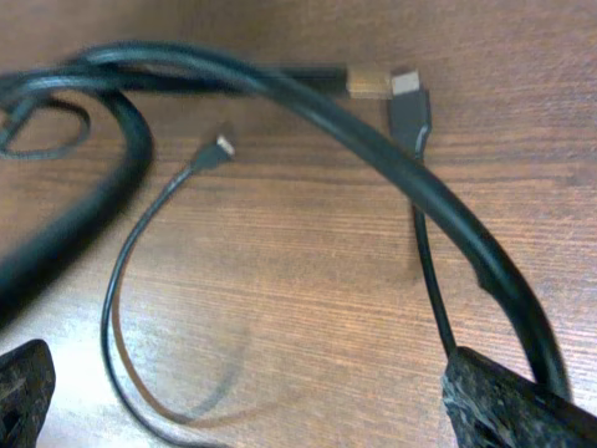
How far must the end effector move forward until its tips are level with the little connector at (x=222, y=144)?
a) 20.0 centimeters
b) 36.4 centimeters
a)
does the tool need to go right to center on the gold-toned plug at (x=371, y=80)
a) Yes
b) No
a)
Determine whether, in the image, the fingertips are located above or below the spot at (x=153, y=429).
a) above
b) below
a)
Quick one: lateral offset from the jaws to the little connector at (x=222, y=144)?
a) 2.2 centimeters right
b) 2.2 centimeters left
b)
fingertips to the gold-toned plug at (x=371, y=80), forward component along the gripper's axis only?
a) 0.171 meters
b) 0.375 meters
a)
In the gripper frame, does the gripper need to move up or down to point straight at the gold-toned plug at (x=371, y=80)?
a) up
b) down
a)
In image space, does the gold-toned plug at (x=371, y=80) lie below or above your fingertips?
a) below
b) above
b)
